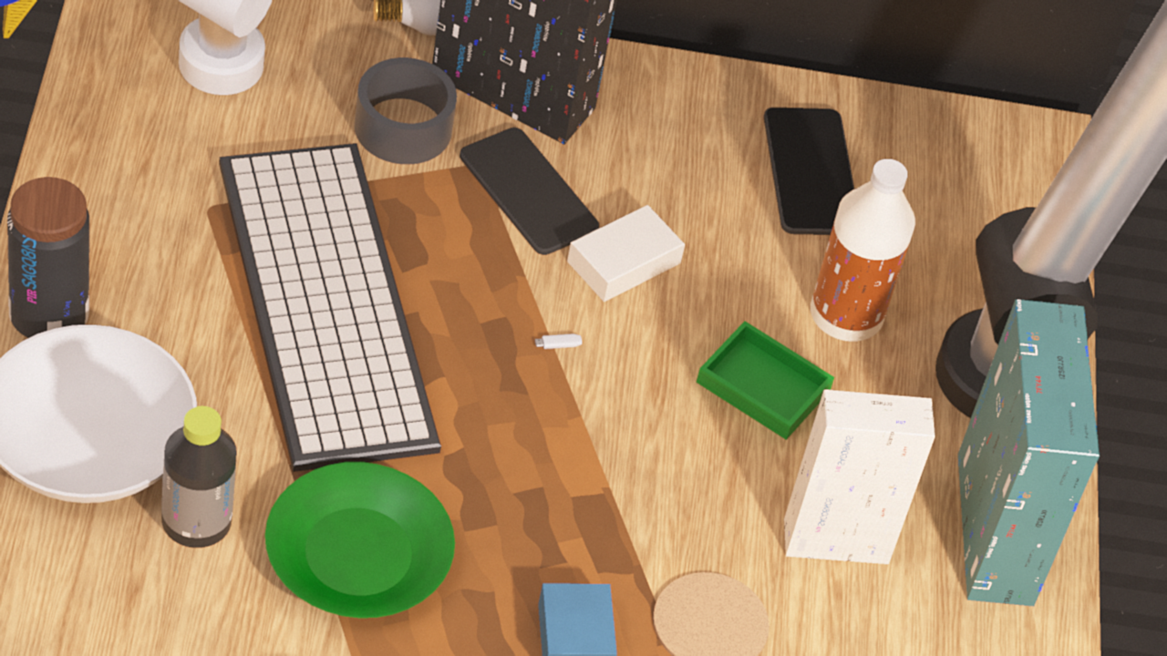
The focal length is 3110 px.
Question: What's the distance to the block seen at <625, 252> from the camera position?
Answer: About 2.84 metres.

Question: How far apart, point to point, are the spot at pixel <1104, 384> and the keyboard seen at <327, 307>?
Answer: About 1.44 metres.

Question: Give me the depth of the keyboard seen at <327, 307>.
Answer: About 2.77 metres.

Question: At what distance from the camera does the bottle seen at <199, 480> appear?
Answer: About 2.53 metres.

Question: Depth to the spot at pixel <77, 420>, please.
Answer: About 2.67 metres.

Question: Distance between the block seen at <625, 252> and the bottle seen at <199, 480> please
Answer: About 0.50 metres.

